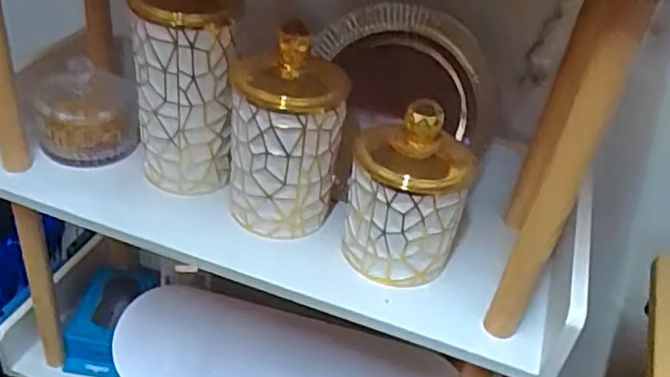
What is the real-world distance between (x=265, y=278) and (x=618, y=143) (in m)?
0.443

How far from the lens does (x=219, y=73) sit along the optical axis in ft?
2.026

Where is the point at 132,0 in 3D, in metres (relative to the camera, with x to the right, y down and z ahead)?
(-0.186, -0.171, 0.609)

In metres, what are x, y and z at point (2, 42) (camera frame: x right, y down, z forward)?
(-0.317, -0.139, 0.624)

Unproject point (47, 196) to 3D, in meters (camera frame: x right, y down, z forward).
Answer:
(-0.284, 0.008, 0.642)

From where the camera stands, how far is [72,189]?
0.672m

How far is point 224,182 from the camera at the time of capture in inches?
26.91

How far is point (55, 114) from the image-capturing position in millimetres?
683

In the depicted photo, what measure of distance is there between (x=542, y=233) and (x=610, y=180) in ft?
1.110

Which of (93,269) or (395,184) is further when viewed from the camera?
(93,269)

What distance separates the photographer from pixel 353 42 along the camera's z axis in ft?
2.482

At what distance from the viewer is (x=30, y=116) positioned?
0.688m

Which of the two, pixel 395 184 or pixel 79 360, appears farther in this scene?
pixel 79 360

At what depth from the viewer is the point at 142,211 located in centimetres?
65.1

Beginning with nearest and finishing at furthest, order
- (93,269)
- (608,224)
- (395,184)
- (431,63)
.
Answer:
(395,184) < (431,63) < (608,224) < (93,269)

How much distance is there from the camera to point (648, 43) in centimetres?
67.5

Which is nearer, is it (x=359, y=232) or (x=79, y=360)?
(x=359, y=232)

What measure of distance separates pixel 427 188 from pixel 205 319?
16.32 inches

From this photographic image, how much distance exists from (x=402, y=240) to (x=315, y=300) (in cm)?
9.2

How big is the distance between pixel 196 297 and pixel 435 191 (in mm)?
405

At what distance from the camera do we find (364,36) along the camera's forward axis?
74.4 cm

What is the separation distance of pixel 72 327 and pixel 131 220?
314 millimetres

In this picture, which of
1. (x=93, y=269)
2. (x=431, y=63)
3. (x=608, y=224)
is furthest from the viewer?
(x=93, y=269)
